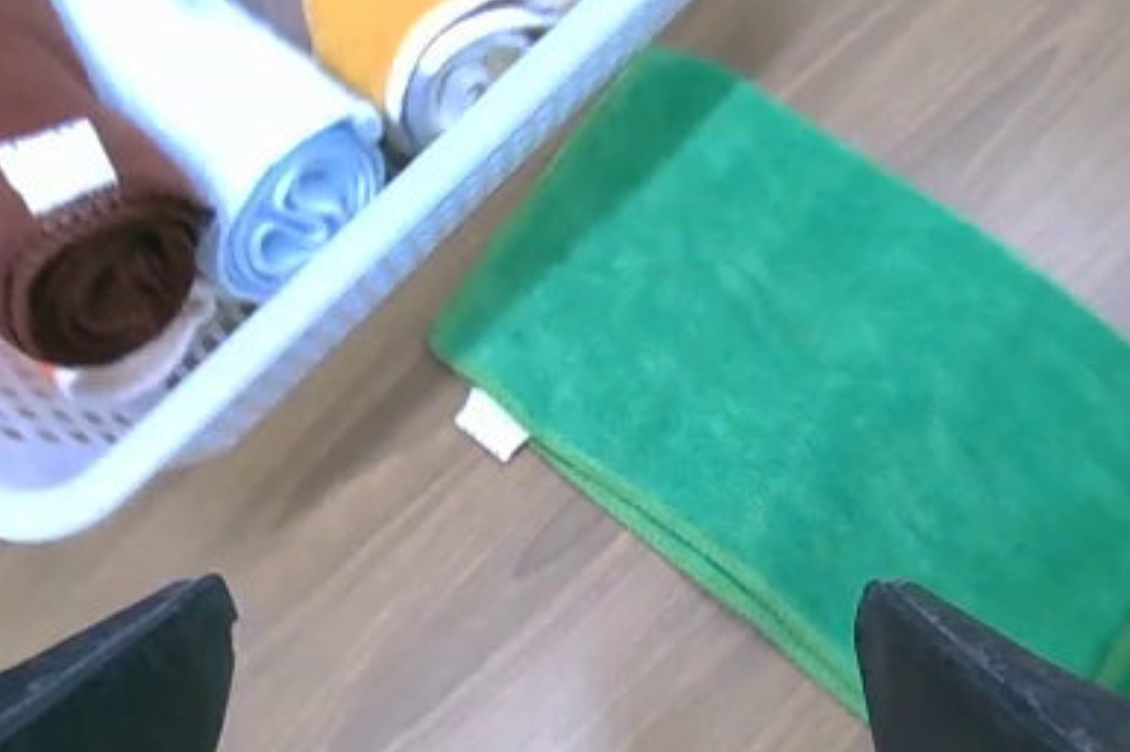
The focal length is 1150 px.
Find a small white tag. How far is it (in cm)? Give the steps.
Pixel: (57, 165)
Edges: (9, 184), (100, 144)
Apparent size = √((100 − 9)² + (184 − 144)²) = 99 px
Physical size ≈ 2.6 cm
Distance from the camera = focal length × physical size / apparent size = 1150 × 2.6 / 99 = 30.2 cm
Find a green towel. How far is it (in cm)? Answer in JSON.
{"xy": [773, 356], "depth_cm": 38.7}
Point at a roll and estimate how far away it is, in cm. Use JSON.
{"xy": [277, 142], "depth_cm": 34.7}
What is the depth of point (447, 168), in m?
0.307
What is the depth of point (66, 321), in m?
0.331
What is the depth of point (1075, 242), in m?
0.384
